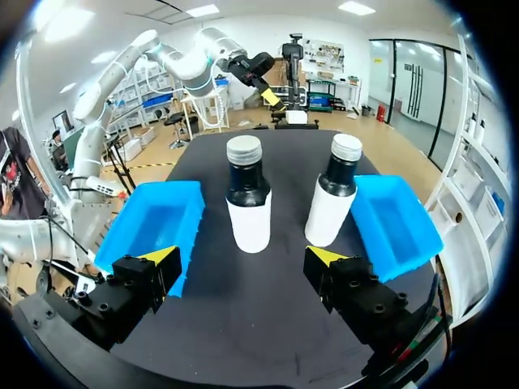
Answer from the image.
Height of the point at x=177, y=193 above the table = 5 cm
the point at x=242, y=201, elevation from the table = 13 cm
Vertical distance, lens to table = 28 cm
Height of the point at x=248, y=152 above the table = 19 cm
